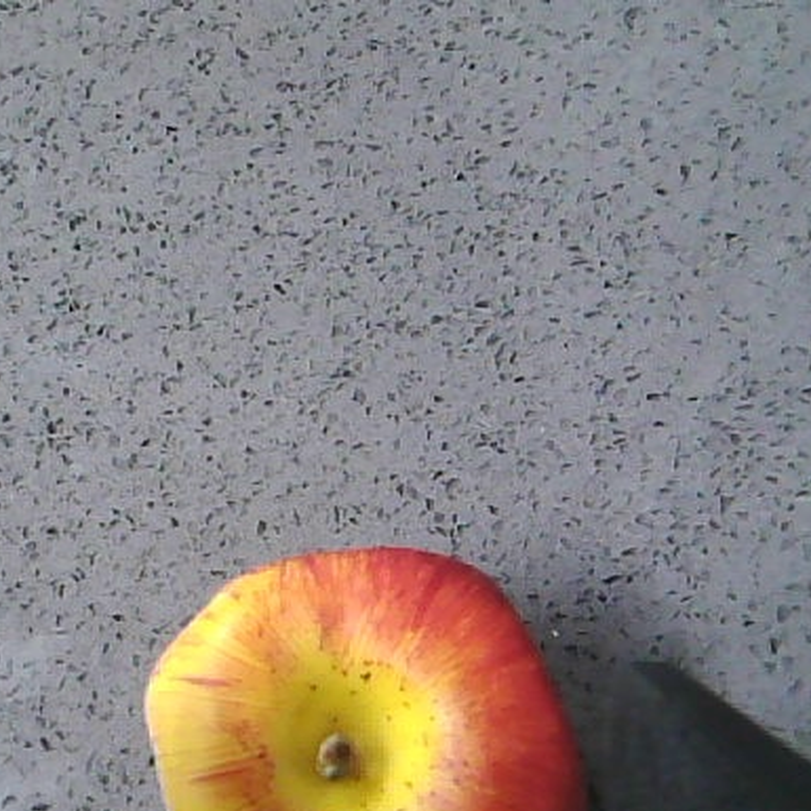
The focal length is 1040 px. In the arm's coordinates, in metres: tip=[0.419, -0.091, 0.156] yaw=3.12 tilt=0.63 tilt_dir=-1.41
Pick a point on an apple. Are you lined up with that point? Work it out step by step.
Apple: at (369, 769)
Where the gripper would land, going straight down: (314, 736)
Error right in the image ≈ 0.008 m
Error up in the image ≈ -0.004 m
Image right, in the arm's axes = (cos(yaw), sin(yaw)) = (cos(3.12), sin(3.12)) = (-1.000, 0.022)
Image up, in the arm's axes = (-sin(yaw), cos(yaw)) = (-0.022, -1.000)
Move = error right × image right + error up × image up = 0.008 × (-1.000, 0.022) + (-0.004) × (-0.022, -1.000) = (-0.008, 0.004) m
New position = tip + move = (0.419, -0.091) + (-0.008, 0.004) = (0.411, -0.087) m
Length of the move = √((-0.008)² + 0.004²) = 0.009 m
Lined up (within 0.02 m)? 0.009 < 0.02, so yes
